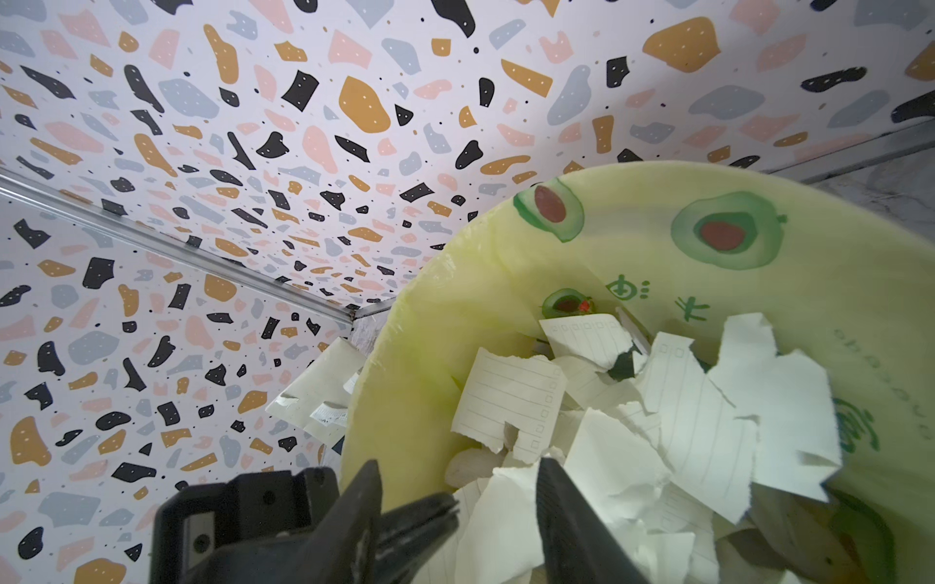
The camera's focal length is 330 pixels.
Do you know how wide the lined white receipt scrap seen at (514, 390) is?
6.9 centimetres
